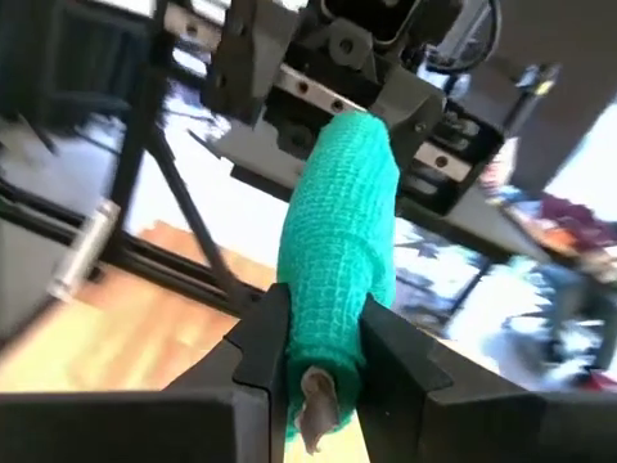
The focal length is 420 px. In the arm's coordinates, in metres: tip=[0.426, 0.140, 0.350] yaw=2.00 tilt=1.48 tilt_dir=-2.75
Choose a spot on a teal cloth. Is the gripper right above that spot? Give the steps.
Teal cloth: pixel (337, 269)
Going straight down, the gripper lands at: (320, 303)
Offset right in the image ≈ -0.004 m
Offset up in the image ≈ -0.009 m, ignoring height (the point only appears above the landing spot because of the viewpoint)
Image right, in the arm's axes = (cos(yaw), sin(yaw)) = (cos(2.00), sin(2.00)) = (-0.416, 0.909)
Image up, in the arm's axes = (-sin(yaw), cos(yaw)) = (-0.909, -0.416)
Move = offset right · image right + offset up · image up = -0.004 · (-0.416, 0.909) + (-0.009) · (-0.909, -0.416) = (0.010, 0.000) m
Target = tip + move = (0.426, 0.140) + (0.010, 0.000) = (0.436, 0.140) m
Distance to move = √(0.010² + 0.000²) = 0.010 m
Lined up (within 0.02 m)? 0.010 < 0.02, so yes
